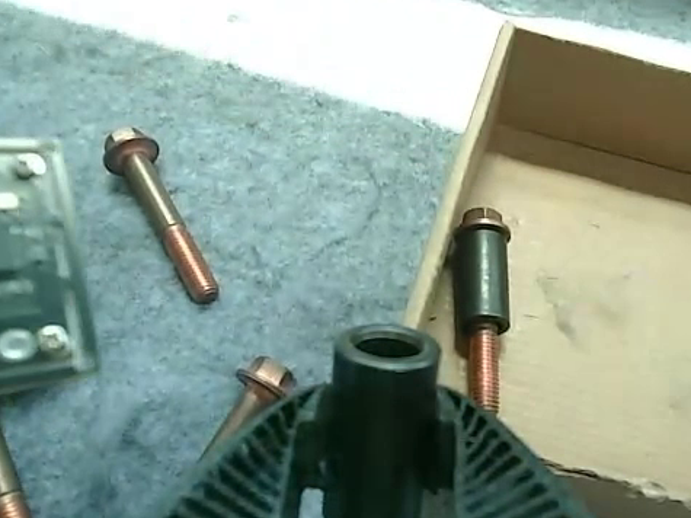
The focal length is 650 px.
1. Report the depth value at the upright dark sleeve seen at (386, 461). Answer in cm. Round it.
11 centimetres
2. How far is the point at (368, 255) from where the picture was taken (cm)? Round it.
24 centimetres
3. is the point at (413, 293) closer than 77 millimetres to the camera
No
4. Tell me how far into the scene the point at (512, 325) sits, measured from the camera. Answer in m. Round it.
0.23 metres
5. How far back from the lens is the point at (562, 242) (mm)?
246 millimetres
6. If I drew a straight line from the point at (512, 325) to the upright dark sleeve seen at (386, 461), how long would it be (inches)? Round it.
5 inches
